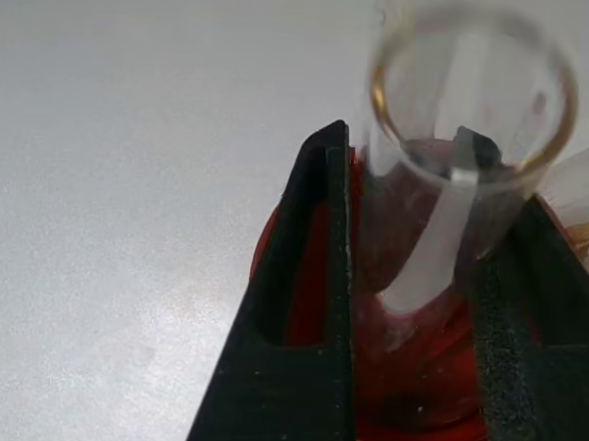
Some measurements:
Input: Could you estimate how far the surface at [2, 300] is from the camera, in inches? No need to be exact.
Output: 11 in
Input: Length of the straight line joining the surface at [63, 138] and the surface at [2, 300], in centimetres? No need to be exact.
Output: 7 cm
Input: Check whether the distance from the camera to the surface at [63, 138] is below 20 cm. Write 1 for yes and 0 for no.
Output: 0
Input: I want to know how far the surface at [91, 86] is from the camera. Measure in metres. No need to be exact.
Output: 0.31 m
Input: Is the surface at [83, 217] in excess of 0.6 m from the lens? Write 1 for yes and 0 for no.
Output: 0
